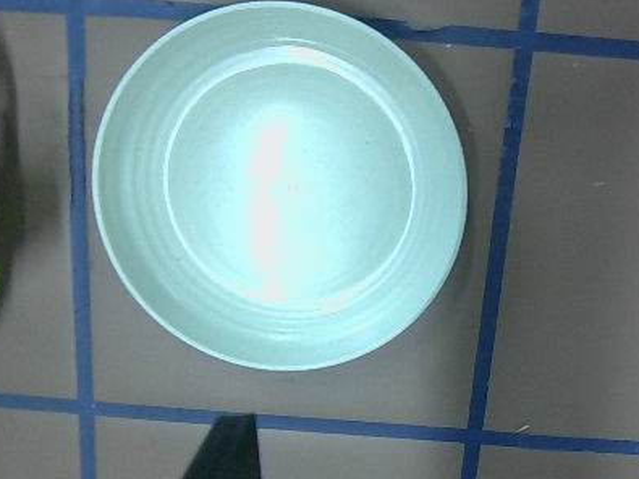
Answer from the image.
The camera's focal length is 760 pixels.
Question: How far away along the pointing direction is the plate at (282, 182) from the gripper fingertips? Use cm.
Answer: That'd be 26.3 cm.

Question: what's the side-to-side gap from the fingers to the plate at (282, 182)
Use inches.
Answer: 3.9 in left.

